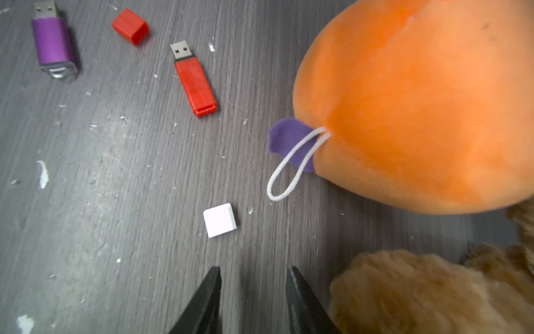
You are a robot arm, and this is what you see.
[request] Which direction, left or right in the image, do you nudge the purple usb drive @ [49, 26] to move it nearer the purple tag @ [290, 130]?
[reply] Right
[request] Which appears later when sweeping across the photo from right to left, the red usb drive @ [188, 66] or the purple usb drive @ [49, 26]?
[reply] The purple usb drive
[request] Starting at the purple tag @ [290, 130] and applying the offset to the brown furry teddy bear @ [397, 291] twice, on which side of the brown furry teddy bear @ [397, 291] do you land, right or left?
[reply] Right
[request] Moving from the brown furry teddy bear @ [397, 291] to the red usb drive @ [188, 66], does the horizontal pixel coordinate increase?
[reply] No
